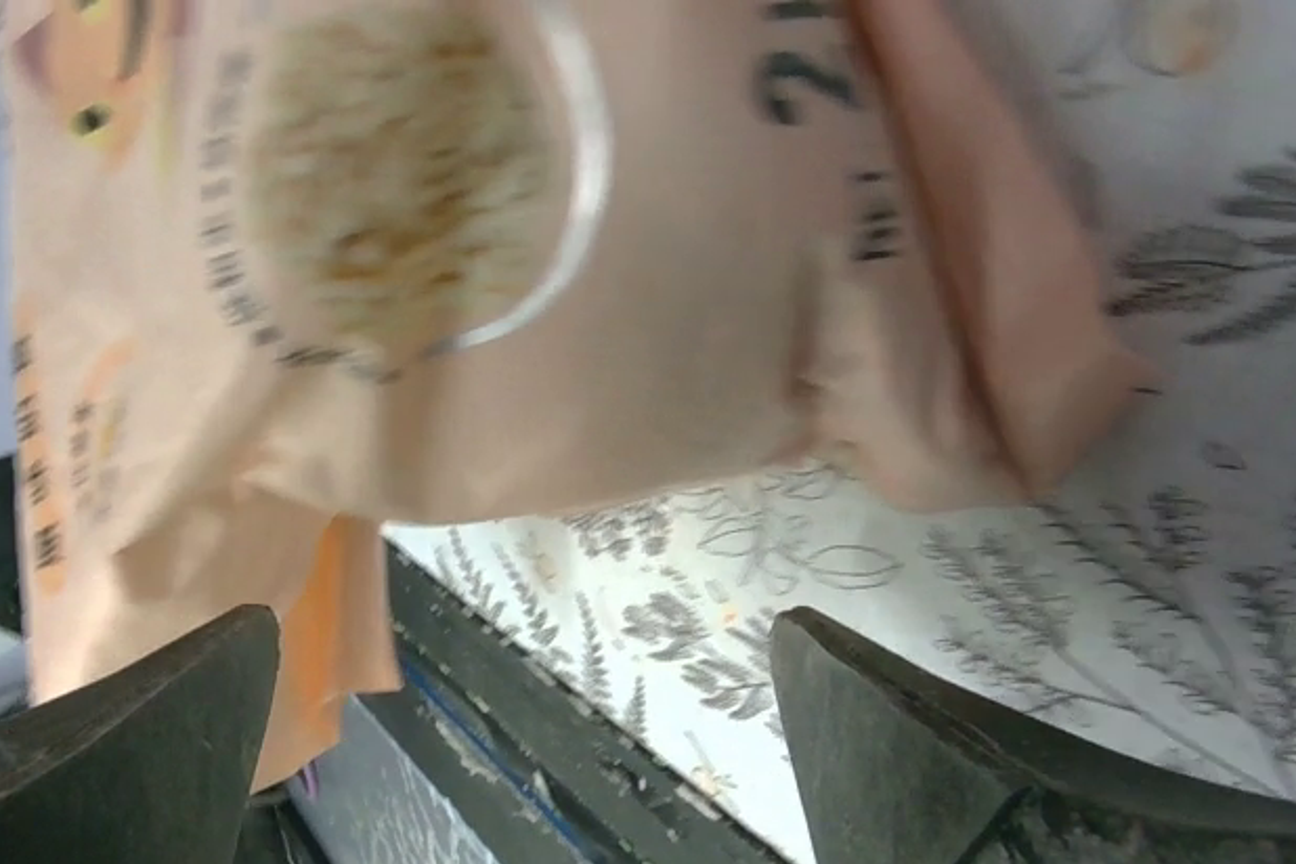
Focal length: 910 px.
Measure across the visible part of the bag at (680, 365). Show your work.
Real size ≈ 17.8 cm
Endpoints: (17, 398), (1117, 344)
Size in the image = sqrt((1117 - 17)^2 + (398 - 344)^2) = 1101 px
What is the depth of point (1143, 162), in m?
0.105
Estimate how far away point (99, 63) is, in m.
0.149
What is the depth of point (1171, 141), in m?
0.102
